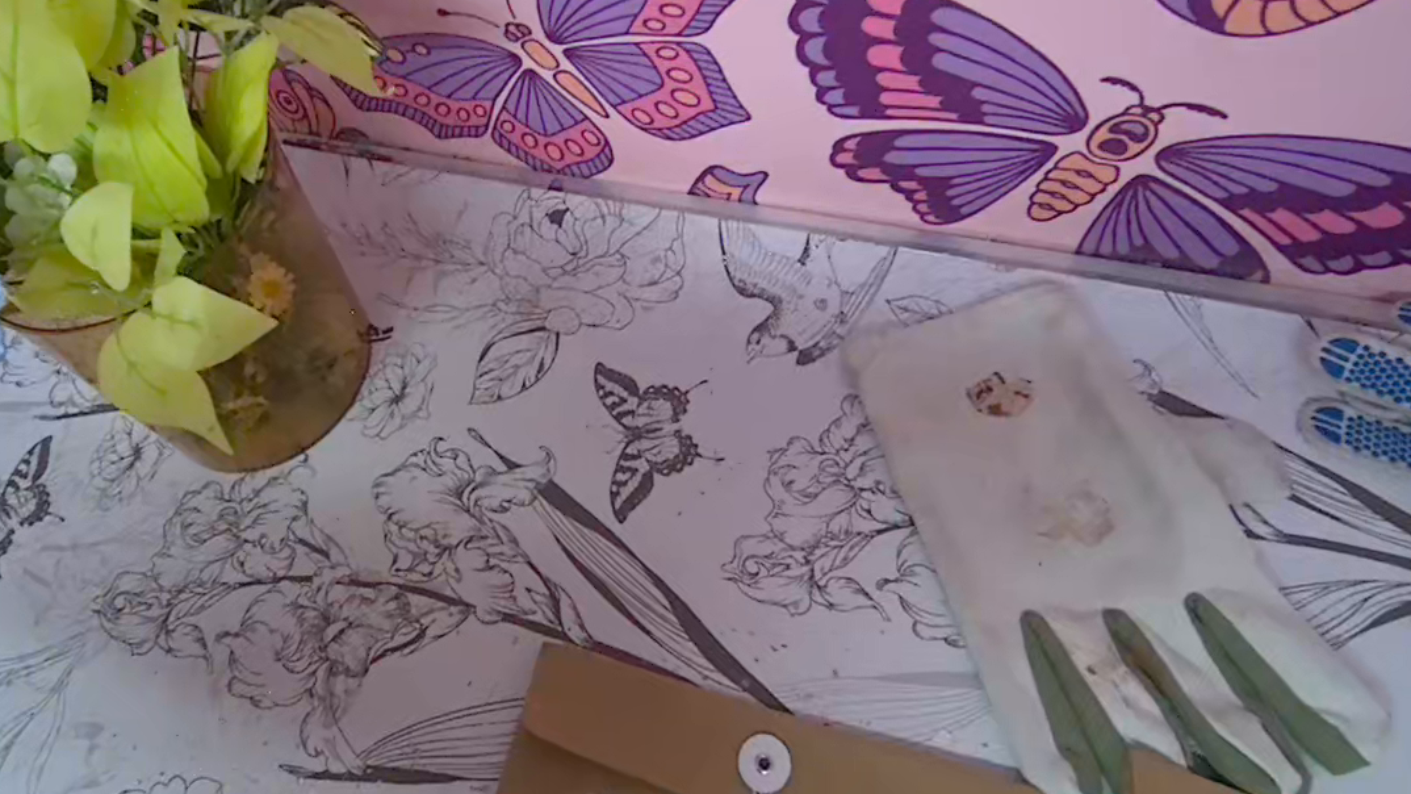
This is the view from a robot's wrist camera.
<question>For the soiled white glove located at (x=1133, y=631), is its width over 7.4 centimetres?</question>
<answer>yes</answer>
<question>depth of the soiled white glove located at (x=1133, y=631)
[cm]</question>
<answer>about 42 centimetres</answer>
